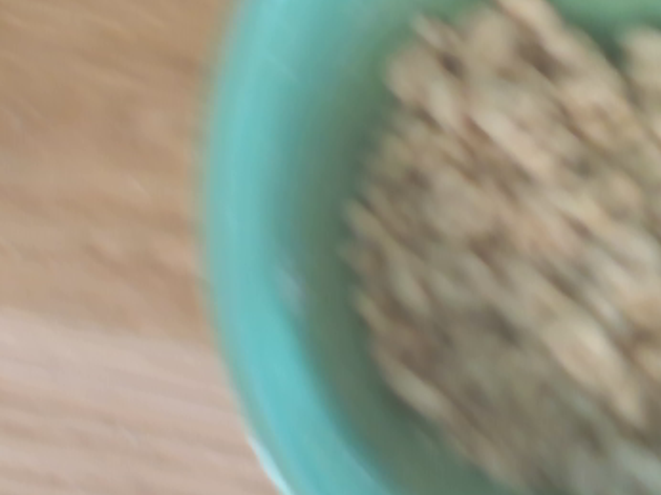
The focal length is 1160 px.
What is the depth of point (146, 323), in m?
0.24
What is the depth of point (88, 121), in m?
0.25
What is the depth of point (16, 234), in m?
0.24
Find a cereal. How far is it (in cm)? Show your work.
Location: (560, 316)
Edges: (507, 486), (634, 29)
Apparent span = √((634 − 507)² + (486 − 29)²) = 474 px
Physical span ≈ 10.2 cm
Distance from the camera = focal length × physical span / apparent span = 1160 × 10.2 / 474 = 25.0 cm
